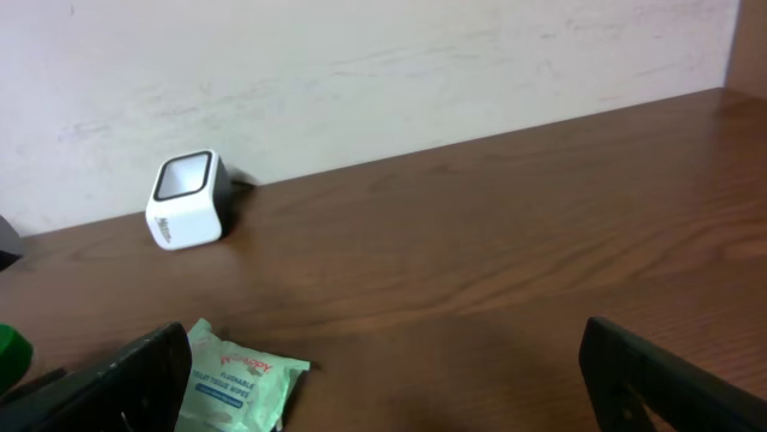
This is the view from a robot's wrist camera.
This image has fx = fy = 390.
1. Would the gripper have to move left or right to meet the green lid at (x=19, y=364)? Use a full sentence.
From the hand's current position, the green lid at (x=19, y=364) is to the left.
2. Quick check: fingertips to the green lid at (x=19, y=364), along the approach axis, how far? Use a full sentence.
Along the tool axis, the green lid at (x=19, y=364) sits beyond the tool tip by 131 millimeters.
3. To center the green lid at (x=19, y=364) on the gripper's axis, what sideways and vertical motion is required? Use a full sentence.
The alignment correction needed for the green lid at (x=19, y=364) in the gripper frame is 256 millimeters left and 139 millimeters down.
